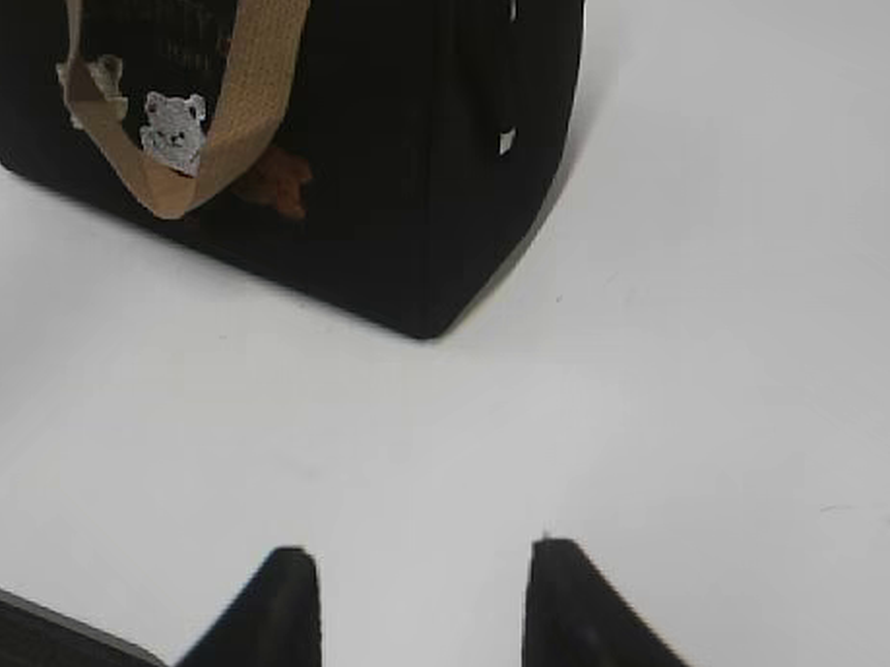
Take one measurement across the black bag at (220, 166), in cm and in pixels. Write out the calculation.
True size ~ 29.7 cm
Endpoints: (4, 166), (559, 166)
Size in the image = 559 - 4 = 555 px
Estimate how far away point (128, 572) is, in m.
0.384
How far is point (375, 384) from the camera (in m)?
0.440
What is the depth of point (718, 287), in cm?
47.3
